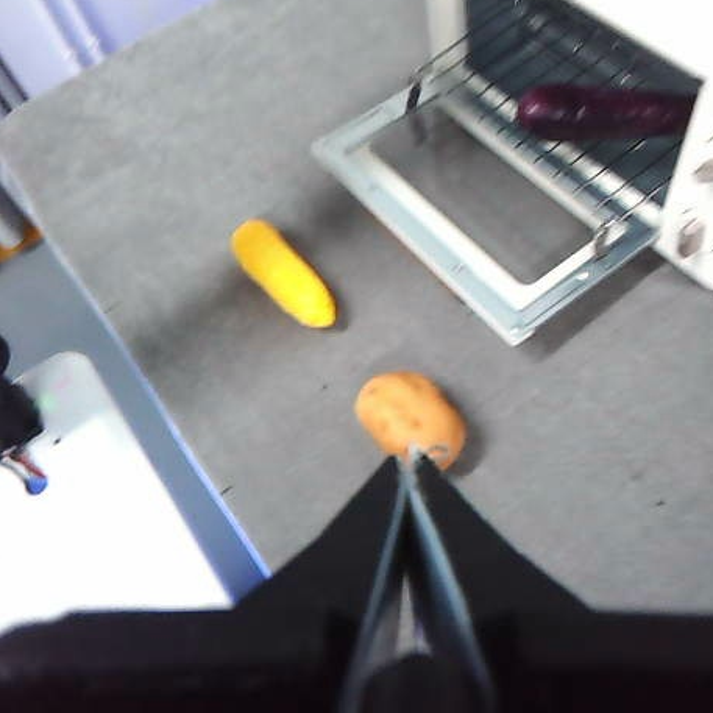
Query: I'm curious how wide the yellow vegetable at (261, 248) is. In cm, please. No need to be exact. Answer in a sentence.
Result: A grasp on the yellow vegetable at (261, 248) requires a jaw opening of about 4 cm.
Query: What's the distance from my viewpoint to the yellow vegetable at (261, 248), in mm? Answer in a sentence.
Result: The distance from the camera to the yellow vegetable at (261, 248) is 634 mm.
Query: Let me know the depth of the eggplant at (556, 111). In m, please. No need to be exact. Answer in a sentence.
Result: The distance from the camera to the eggplant at (556, 111) is 0.55 m.
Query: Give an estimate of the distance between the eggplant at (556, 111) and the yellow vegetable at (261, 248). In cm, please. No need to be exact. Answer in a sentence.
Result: The eggplant at (556, 111) and the yellow vegetable at (261, 248) sit about 28 cm from each other.
